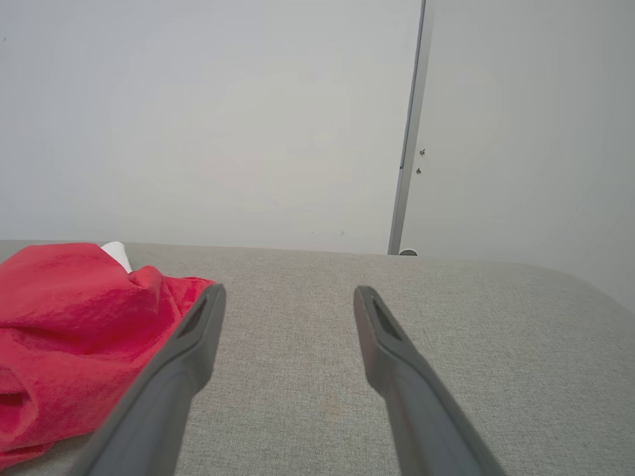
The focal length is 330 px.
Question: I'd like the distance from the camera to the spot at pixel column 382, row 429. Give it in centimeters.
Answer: About 23.4 cm.

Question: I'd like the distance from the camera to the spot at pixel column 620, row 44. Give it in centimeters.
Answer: About 61.5 cm.

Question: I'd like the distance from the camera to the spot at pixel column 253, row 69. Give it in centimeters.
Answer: About 58.1 cm.

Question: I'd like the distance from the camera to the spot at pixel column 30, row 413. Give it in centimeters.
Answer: About 17.1 cm.

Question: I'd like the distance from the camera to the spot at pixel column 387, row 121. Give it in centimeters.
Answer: About 61.6 cm.

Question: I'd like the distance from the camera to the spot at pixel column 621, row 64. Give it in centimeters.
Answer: About 62.9 cm.

